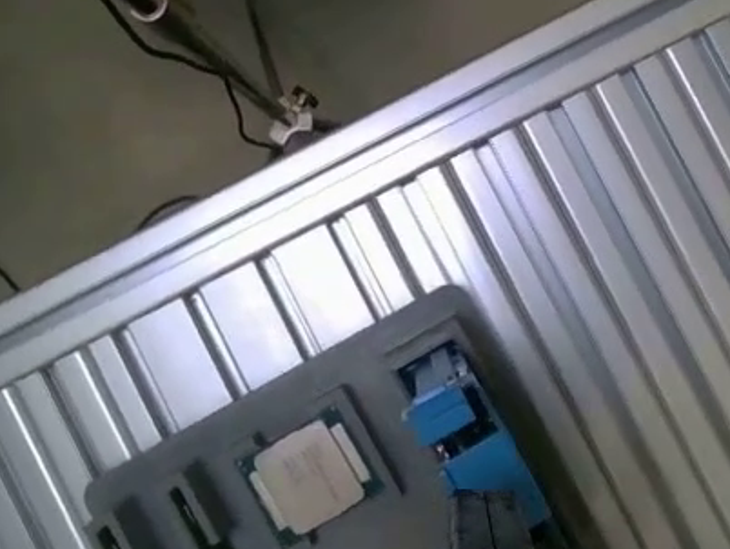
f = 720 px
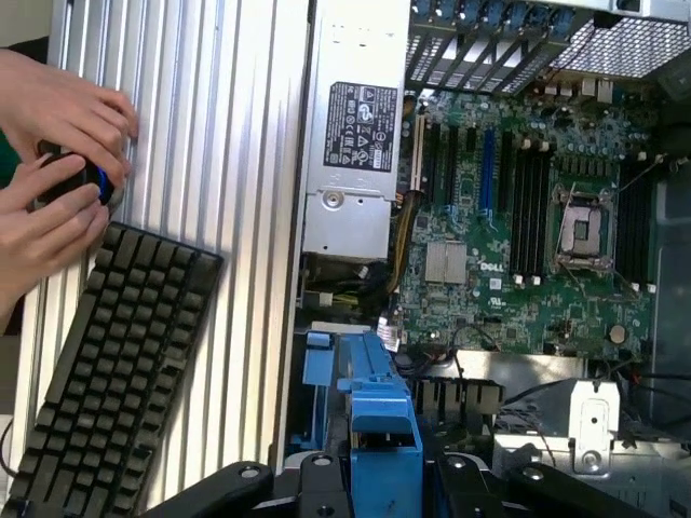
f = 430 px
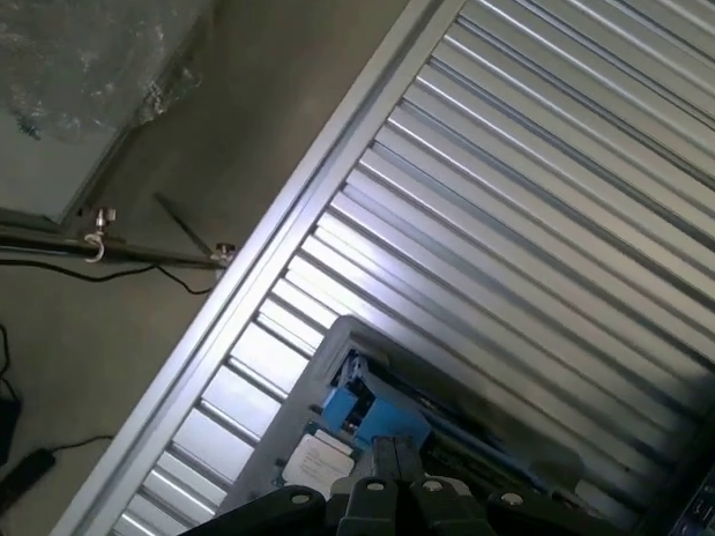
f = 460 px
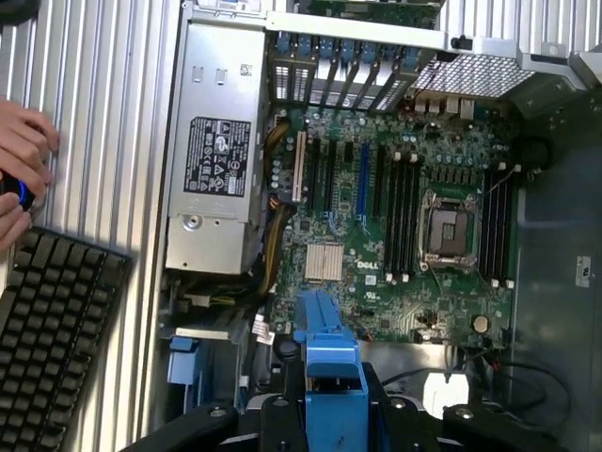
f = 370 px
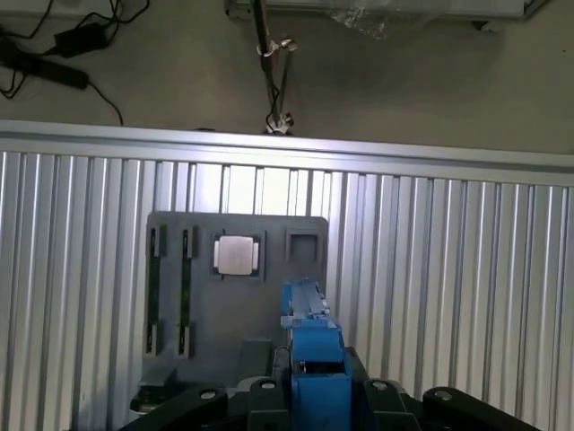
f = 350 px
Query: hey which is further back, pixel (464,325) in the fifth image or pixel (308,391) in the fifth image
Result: pixel (464,325) in the fifth image
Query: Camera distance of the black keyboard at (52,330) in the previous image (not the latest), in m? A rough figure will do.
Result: 0.43 m
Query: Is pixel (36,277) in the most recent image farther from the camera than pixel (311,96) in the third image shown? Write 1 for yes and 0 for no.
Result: 0
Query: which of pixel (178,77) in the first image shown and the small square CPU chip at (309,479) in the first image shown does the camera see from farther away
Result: pixel (178,77) in the first image shown
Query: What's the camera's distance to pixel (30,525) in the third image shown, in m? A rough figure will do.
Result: 1.16 m
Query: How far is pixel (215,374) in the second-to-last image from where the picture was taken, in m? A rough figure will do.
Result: 0.44 m
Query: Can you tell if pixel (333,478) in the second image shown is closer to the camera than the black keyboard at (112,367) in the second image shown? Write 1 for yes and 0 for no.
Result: 1
